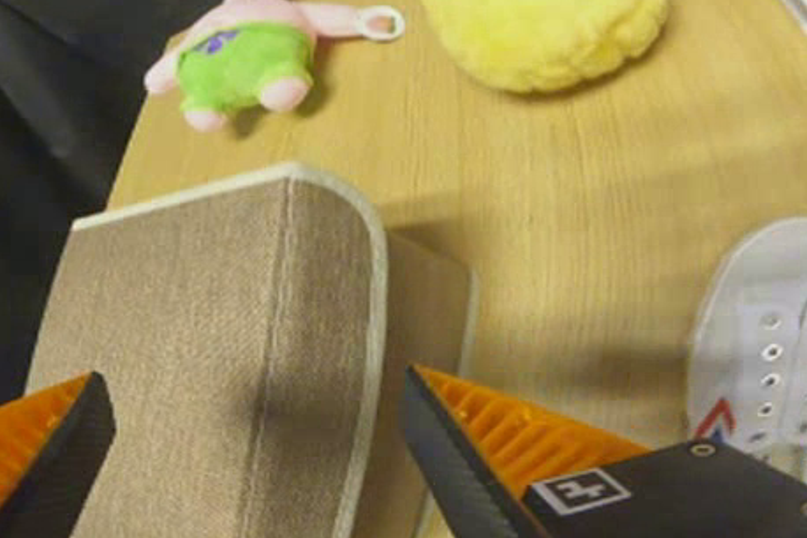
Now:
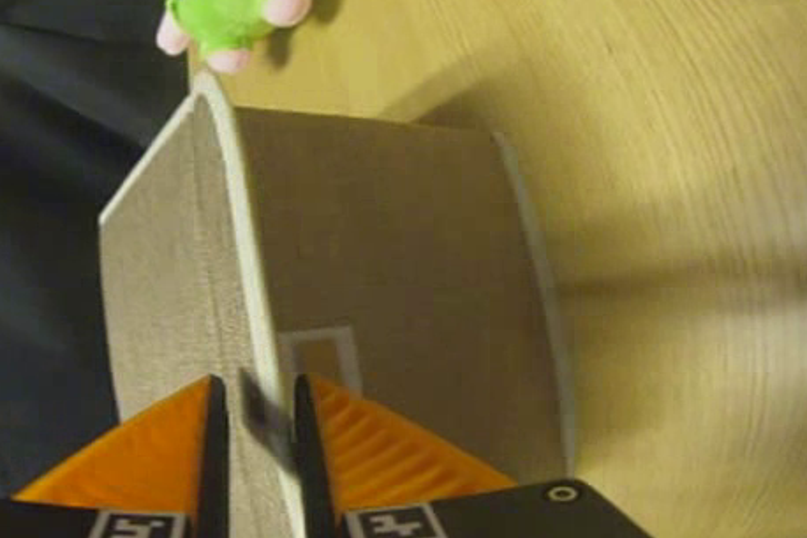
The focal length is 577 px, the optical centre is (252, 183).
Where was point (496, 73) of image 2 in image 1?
[437, 218]
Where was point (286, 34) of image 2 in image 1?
[262, 113]
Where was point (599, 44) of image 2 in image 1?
[538, 218]
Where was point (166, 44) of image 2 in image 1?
[152, 83]
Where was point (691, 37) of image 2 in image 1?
[612, 234]
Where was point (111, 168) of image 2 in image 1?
[20, 167]
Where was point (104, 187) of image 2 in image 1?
[7, 183]
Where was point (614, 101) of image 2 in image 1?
[532, 263]
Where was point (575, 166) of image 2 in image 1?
[481, 303]
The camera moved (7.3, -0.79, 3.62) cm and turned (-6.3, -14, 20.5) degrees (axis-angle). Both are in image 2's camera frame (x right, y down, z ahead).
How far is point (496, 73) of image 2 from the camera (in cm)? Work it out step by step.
Match in image 1: (437, 218)
Lens distortion: too large to triangulate
Estimated depth ≈ 30.2 cm
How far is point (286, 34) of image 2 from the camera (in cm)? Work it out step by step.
Match in image 1: (262, 113)
Lens distortion: too large to triangulate
Estimated depth ≈ 52.2 cm
